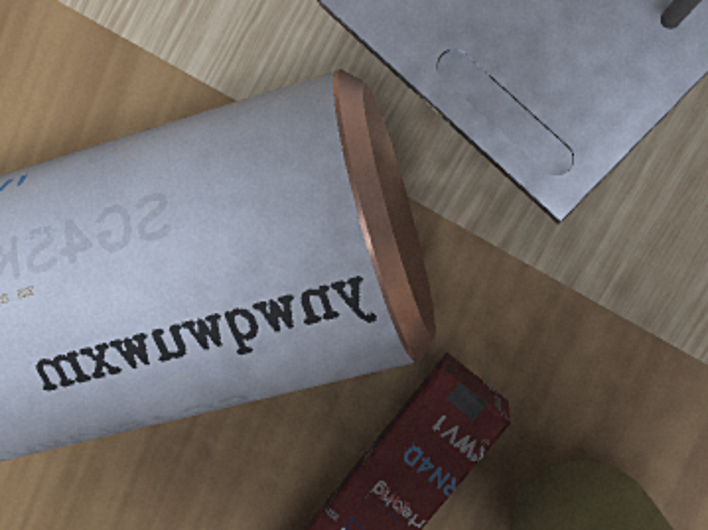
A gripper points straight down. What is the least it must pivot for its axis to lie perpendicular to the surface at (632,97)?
About 0 degrees.
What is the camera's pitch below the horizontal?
About 81 degrees.
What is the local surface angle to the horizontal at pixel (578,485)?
About 89 degrees.
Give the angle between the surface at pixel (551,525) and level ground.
About 90 degrees.
